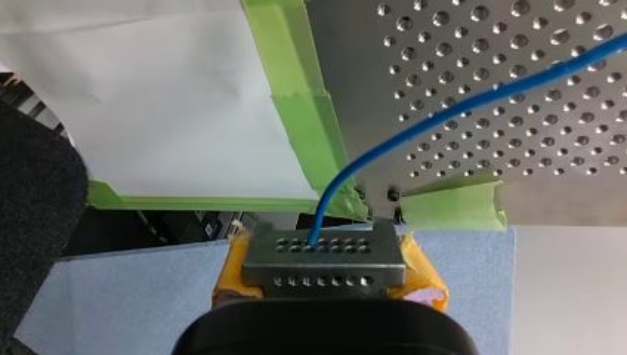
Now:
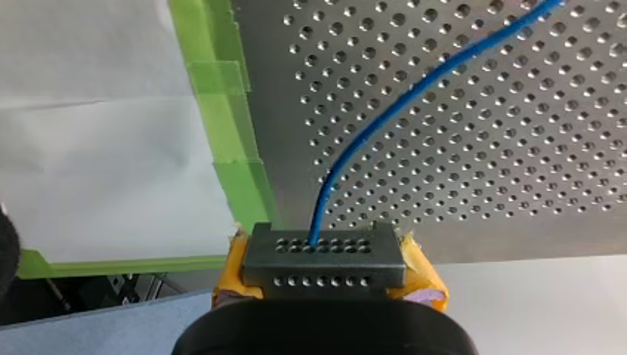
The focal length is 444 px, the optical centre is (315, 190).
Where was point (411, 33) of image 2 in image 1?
out of view
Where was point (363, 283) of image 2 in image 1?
moved
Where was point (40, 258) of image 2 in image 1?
[110, 190]
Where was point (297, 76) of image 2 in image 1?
out of view
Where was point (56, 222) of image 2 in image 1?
[120, 156]
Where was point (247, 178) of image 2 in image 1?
[312, 114]
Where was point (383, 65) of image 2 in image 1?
out of view
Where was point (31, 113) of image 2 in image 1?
[76, 36]
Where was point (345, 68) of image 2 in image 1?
out of view
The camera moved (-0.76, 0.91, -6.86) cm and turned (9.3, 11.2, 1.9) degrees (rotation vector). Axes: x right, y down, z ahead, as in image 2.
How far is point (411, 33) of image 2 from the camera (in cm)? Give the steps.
In image 1: out of view, so can't triangulate
Depth by eye ~ 29.7 cm
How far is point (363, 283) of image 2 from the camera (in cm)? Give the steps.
In image 1: it moved, so can't triangulate
Depth by eye ~ 11.2 cm
